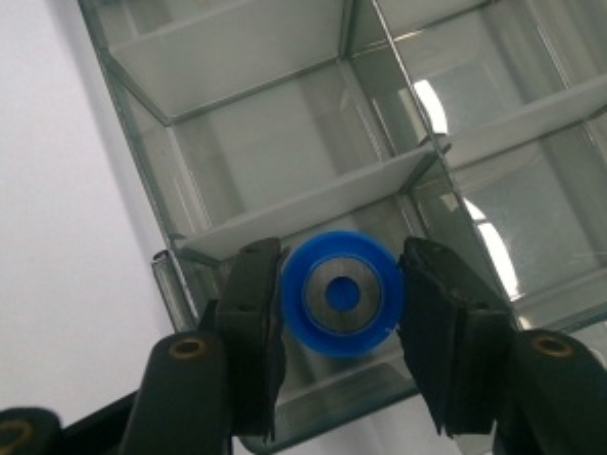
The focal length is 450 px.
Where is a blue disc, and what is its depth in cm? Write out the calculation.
Location: (335, 244)
Endpoints: (342, 232), (342, 355)
Size in the image = 355 - 232 = 123 px
Actual size: about 2.6 cm
Distance = focal length * actual size / size in the image = 450 * 2.6 / 123 = 9.5 cm
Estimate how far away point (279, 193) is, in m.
0.14
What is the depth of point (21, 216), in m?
0.14
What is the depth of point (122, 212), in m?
0.14
